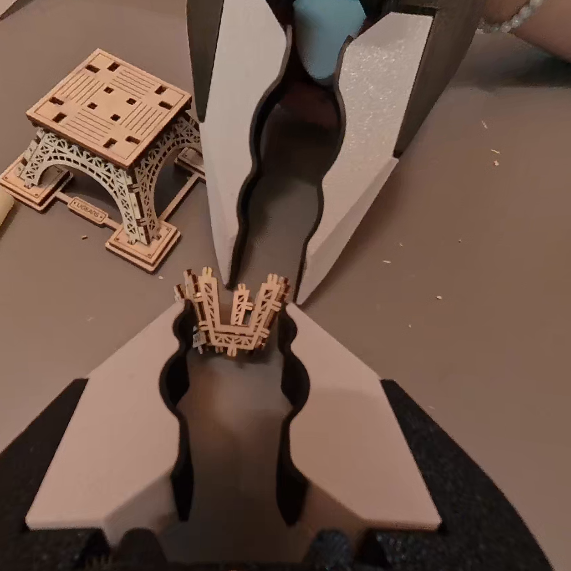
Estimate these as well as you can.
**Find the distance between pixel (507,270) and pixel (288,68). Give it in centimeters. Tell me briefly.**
Just about 15.2 cm.

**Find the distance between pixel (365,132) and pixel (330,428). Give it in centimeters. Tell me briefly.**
Just about 10.7 cm.

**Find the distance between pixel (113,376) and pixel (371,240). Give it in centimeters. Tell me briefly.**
Just about 15.2 cm.

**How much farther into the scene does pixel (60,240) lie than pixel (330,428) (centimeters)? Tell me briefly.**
Pixel (60,240) sits 8.0 cm further back.

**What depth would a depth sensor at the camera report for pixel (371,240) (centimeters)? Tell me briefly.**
Roughly 20.4 cm from the viewpoint.

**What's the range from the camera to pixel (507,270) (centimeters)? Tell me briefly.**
Looks like 21.7 cm.

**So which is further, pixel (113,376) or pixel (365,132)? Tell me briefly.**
The farther one is pixel (365,132).

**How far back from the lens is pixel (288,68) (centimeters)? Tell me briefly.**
14.7 cm, roughly.

